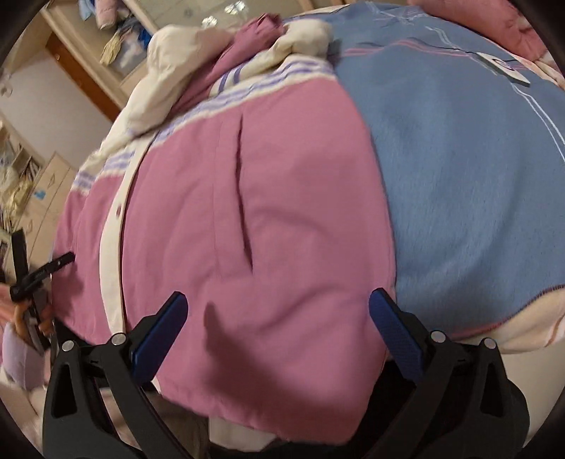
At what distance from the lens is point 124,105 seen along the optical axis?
109.3cm

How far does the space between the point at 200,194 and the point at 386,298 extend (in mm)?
138

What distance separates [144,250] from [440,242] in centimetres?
21.1

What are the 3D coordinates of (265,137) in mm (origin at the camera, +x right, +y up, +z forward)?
(-10, 67, 147)

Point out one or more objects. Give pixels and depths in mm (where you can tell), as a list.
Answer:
- cream placket (113,226): 190 mm
- wardrobe (117,46)
- blue striped blanket (459,170): 101 mm

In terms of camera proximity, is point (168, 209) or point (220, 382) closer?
point (220, 382)

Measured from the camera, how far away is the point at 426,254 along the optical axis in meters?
0.097

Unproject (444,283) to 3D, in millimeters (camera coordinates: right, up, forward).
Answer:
(87, -27, 89)

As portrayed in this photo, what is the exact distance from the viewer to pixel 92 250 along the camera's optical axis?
7.57 inches

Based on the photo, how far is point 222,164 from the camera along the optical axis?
0.151 meters

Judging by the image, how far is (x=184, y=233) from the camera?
0.477ft

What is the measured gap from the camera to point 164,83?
240 mm

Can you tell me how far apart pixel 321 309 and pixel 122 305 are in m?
0.172

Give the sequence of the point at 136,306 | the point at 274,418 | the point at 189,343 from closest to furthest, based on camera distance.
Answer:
the point at 274,418
the point at 189,343
the point at 136,306

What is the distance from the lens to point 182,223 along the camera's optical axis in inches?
5.86

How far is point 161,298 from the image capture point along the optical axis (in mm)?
137

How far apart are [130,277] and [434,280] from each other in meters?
0.224

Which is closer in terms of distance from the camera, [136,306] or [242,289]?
[242,289]
